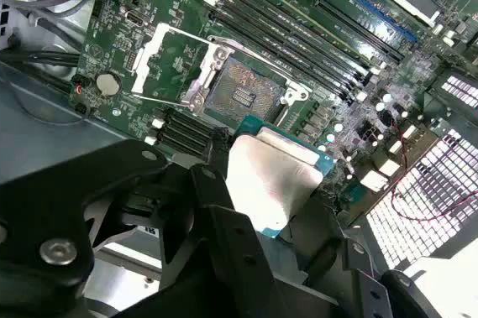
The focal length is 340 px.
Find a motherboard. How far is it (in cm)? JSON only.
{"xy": [337, 71], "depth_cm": 29.2}
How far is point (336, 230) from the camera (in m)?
0.129
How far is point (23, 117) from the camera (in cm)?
27.6
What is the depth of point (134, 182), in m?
0.095
